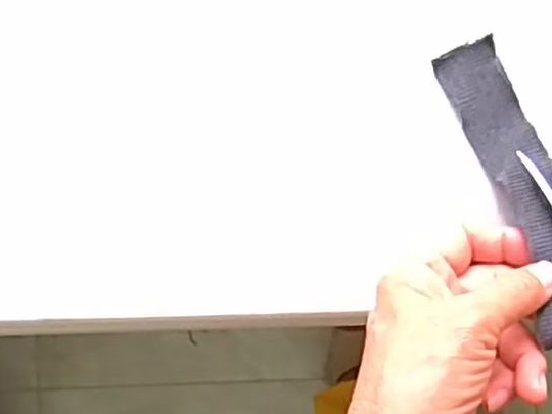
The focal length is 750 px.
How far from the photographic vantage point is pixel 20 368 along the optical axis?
51.11 inches

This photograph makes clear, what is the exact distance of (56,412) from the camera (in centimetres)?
130.5

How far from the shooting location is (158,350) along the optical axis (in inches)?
50.65

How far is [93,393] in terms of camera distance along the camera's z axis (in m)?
1.30

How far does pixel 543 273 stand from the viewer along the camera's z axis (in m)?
0.30

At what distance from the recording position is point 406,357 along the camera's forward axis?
0.893 feet

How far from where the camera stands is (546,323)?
11.89 inches

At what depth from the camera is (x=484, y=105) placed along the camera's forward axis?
0.35 meters
